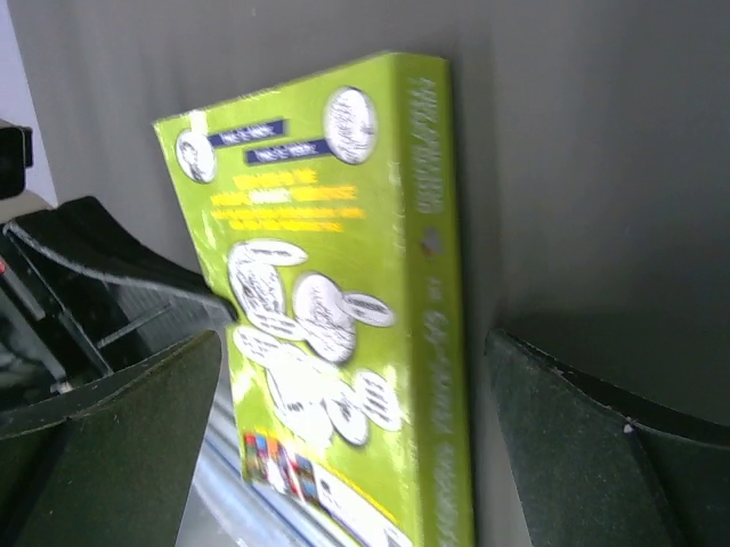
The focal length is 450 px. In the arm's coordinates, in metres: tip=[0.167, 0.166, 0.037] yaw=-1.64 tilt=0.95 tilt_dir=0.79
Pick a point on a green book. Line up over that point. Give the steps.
Green book: at (313, 181)
Spot straight below the gripper: (366, 332)
Offset right in the image ≈ -0.024 m
Offset up in the image ≈ 0.049 m
Image right, in the arm's axes = (cos(yaw), sin(yaw)) = (cos(-1.64), sin(-1.64)) = (-0.069, -0.998)
Image up, in the arm's axes = (-sin(yaw), cos(yaw)) = (0.998, -0.069)
Move = offset right × image right + offset up × image up = -0.024 × (-0.069, -0.998) + 0.049 × (0.998, -0.069) = (0.051, 0.021) m
New position = tip + move = (0.167, 0.166) + (0.051, 0.021) = (0.218, 0.187) m
Distance to move = √(0.051² + 0.021²) = 0.055 m
Lined up before the move (within 0.02 m)? 0.055 ≥ 0.02, so no
